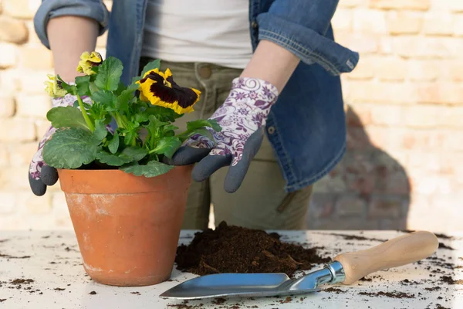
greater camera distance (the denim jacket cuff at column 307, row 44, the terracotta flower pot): denim jacket cuff
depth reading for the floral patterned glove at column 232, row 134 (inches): 41.0
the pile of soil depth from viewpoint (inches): 40.6
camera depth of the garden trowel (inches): 37.6
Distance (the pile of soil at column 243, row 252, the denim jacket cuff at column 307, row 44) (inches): 12.3
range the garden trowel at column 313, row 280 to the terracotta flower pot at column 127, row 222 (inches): 8.9
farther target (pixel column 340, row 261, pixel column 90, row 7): pixel column 90, row 7
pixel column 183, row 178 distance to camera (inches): 38.3
